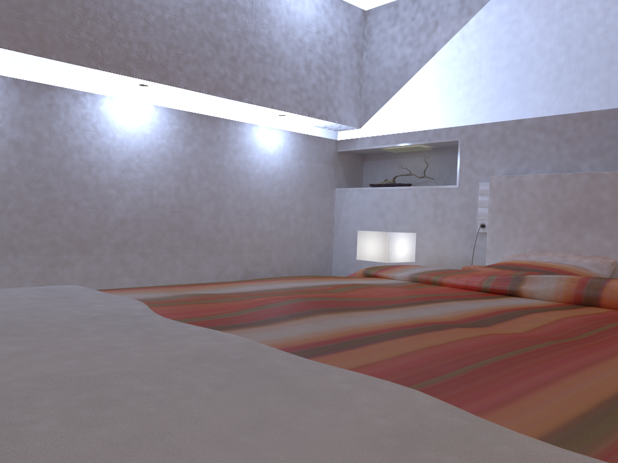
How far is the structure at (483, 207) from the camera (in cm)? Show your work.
Endpoints: (484, 182), (482, 232)
True size: about 28.9 cm
Size in the image = sqrt((484 - 482)^2 + (232 - 182)^2) = 50 px
Focal length: about 540 px
Distance = focal length * true size / size in the image = 540 * 28.9 / 50 = 312.1 cm
